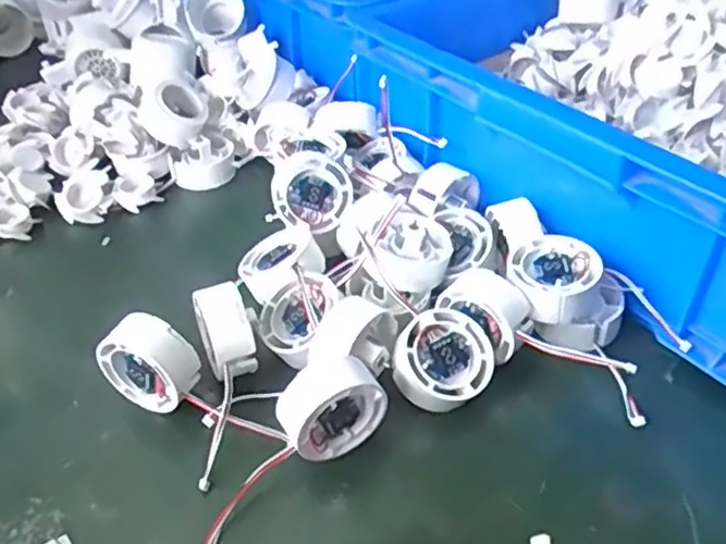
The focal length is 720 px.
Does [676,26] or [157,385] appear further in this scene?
[676,26]

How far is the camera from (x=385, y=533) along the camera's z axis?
349mm

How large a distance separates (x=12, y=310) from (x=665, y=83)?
0.503 metres

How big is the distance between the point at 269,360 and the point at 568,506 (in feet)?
0.604

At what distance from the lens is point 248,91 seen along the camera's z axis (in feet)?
2.066

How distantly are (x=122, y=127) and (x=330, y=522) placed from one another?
14.88 inches

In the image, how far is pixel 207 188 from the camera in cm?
60.0

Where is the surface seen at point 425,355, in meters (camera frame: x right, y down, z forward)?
(0.035, 0.047, 0.403)

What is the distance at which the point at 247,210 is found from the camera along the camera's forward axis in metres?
0.616

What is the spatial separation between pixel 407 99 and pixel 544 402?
0.811 ft

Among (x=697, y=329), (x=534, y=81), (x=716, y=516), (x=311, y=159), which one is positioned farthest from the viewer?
(x=534, y=81)

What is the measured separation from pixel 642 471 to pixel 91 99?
0.519m

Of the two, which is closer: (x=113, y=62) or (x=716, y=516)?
(x=716, y=516)

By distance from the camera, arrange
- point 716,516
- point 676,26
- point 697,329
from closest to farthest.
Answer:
1. point 716,516
2. point 697,329
3. point 676,26

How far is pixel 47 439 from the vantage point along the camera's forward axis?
15.65 inches

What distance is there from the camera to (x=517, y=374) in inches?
17.29

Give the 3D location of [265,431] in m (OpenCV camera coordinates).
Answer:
(-0.054, 0.087, 0.391)

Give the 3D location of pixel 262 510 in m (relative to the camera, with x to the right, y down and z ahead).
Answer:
(-0.051, 0.122, 0.365)

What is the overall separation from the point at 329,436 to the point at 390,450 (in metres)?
0.036

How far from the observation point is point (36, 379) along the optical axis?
43.0 cm

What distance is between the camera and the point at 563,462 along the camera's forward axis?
384 millimetres

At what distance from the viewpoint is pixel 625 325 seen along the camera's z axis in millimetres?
457

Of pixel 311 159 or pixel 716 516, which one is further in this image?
pixel 311 159
